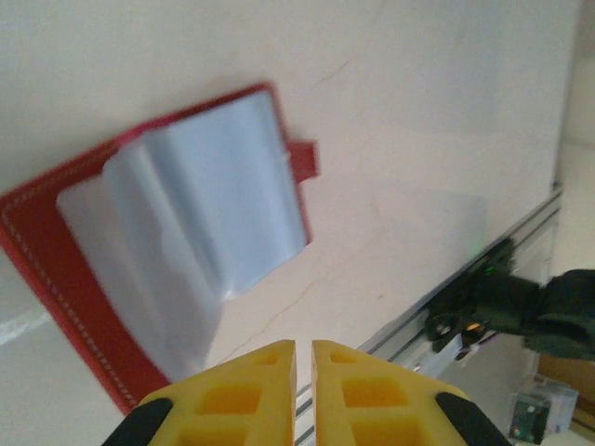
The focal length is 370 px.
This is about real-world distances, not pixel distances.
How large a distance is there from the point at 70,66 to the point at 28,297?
9.5cm

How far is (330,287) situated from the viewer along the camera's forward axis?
274 mm

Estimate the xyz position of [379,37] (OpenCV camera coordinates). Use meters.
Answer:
(0.056, -0.127, 0.249)

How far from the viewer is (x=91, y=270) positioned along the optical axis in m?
0.160

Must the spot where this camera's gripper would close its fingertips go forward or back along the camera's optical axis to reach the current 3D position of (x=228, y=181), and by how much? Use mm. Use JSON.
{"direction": "forward", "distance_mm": 87}

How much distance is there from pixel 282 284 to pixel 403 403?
178 millimetres

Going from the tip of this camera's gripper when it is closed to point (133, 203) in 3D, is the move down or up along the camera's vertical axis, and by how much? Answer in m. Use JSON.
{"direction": "up", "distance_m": 0.043}

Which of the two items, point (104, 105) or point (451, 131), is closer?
point (104, 105)

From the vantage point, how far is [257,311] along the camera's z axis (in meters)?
0.232

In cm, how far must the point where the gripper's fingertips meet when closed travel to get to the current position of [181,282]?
10.9

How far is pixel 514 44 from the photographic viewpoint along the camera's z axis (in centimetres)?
38.3

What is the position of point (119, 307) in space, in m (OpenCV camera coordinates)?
(-0.084, 0.040, 0.170)

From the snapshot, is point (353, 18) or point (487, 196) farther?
point (487, 196)

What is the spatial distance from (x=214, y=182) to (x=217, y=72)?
55 millimetres

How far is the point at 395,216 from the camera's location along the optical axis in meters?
0.308

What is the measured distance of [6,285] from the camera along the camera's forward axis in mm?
143

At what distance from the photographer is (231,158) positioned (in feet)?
0.585

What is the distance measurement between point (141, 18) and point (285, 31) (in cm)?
7.8

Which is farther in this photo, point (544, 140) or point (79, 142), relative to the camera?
point (544, 140)

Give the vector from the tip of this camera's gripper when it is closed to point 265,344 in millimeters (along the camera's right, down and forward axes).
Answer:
(-23, 46, 149)

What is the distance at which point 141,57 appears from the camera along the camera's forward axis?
0.156 metres

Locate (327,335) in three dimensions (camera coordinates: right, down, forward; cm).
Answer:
(2.3, 8.8, 28.4)

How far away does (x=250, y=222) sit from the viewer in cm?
19.4

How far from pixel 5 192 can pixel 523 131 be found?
513 millimetres

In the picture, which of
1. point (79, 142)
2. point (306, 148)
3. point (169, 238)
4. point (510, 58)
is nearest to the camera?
point (79, 142)

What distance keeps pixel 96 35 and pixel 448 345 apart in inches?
17.93

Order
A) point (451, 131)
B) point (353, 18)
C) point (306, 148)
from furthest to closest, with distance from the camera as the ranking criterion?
point (451, 131) → point (353, 18) → point (306, 148)
